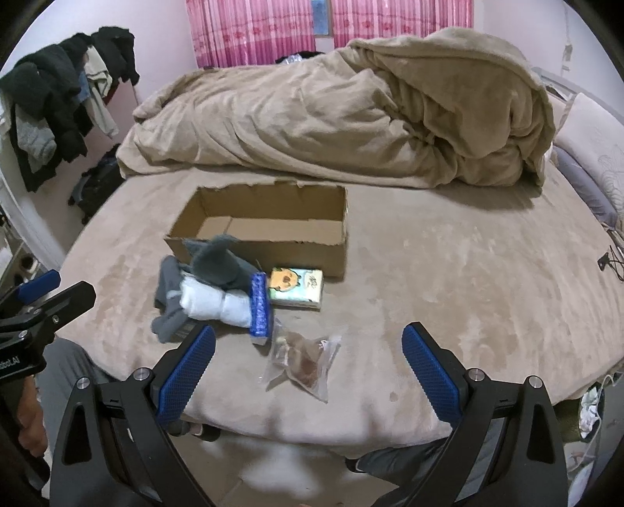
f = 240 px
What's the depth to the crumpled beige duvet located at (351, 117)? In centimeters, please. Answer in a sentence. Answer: The crumpled beige duvet located at (351, 117) sits 38.2 cm from the camera.
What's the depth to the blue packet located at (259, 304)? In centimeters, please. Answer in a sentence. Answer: The blue packet located at (259, 304) sits 24.2 cm from the camera.
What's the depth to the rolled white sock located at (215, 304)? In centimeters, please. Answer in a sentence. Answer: The rolled white sock located at (215, 304) sits 24.6 cm from the camera.
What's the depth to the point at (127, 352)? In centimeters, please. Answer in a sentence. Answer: The point at (127, 352) sits 26.0 cm from the camera.
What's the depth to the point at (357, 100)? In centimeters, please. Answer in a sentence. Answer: The point at (357, 100) sits 37.0 cm from the camera.
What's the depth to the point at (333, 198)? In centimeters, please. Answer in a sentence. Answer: The point at (333, 198) sits 35.6 cm from the camera.
